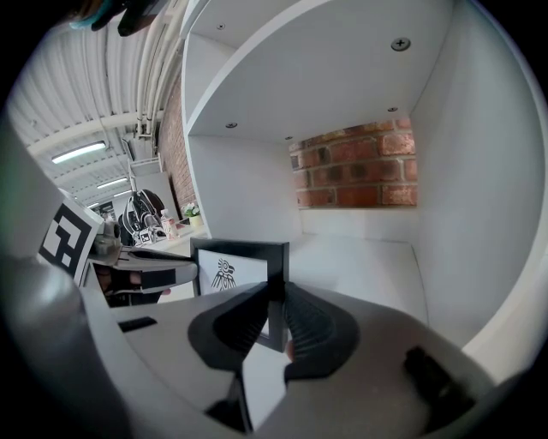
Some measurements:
The spot at pixel (x=388, y=184) is how far from the camera?
(a) 56 mm (b) 250 mm (c) 118 mm (d) 26 mm
b
The white shelf at pixel (x=367, y=256) is how far from the camera?
(a) 402 mm (b) 194 mm (c) 833 mm (d) 1725 mm
b
The spot at pixel (x=328, y=188) is how far from the camera?
(a) 350 mm (b) 174 mm
a
The spot at pixel (x=352, y=158) is how far from the camera?
(a) 586 mm (b) 138 mm (c) 284 mm (d) 67 mm
c
The spot at pixel (x=217, y=240) is how far from the camera?
(a) 250 mm (b) 146 mm
b
The spot at pixel (x=288, y=112) is how far from the camera?
(a) 250 mm (b) 137 mm
b
How far away from the viewer does the spot at pixel (x=261, y=196) sit?
(a) 487 mm (b) 114 mm (c) 236 mm (d) 1008 mm
c
i need the depth for the spot at pixel (x=346, y=243)
(a) 251 mm (b) 509 mm (c) 124 mm
a
